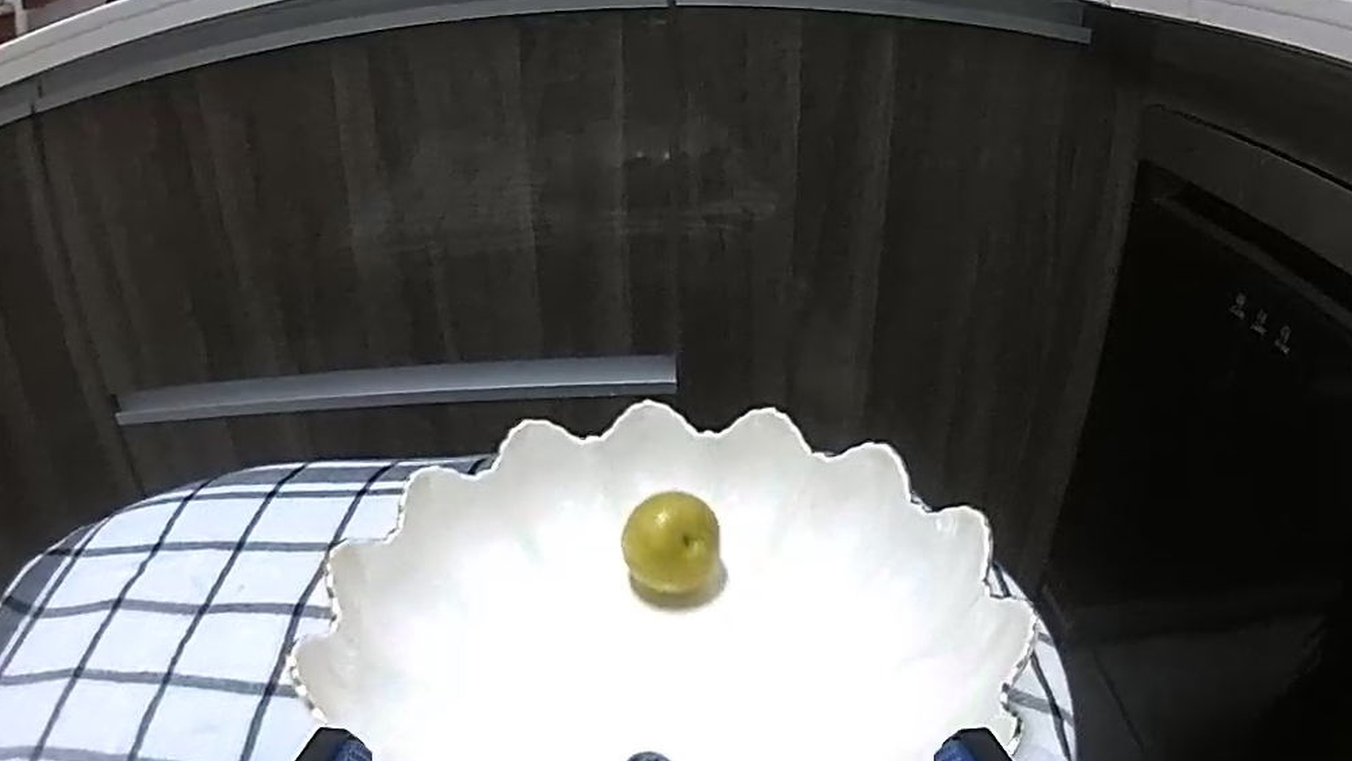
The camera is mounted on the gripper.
What's the range from the camera to the smooth round yellow-green fruit at <667, 540> (cm)?
38.2 centimeters.

How wide is the smooth round yellow-green fruit at <667, 540>, so I know how far to open the claw (cm)?
4.5 centimeters.

Q: distance between the white scalloped bowl at <494, 657> and the smooth round yellow-green fruit at <667, 540> (cm)?
9.6 centimeters.

